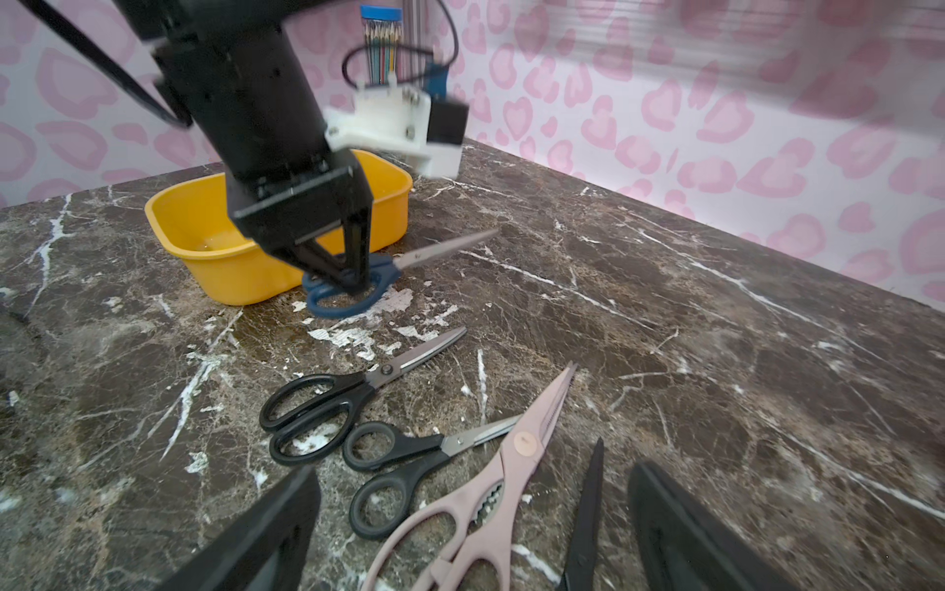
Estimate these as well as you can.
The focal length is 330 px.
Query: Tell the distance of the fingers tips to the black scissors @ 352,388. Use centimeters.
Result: 18.0cm
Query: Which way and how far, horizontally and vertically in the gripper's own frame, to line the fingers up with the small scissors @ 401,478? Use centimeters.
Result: 4.4cm to the left / 10.1cm down
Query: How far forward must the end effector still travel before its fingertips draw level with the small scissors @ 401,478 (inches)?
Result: 3.0in
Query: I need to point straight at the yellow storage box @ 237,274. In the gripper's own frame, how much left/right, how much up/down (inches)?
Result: 7.9in to the left / 0.9in down
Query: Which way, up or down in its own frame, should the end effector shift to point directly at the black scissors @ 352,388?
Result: down
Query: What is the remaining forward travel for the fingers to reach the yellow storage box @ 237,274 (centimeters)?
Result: 19.9cm
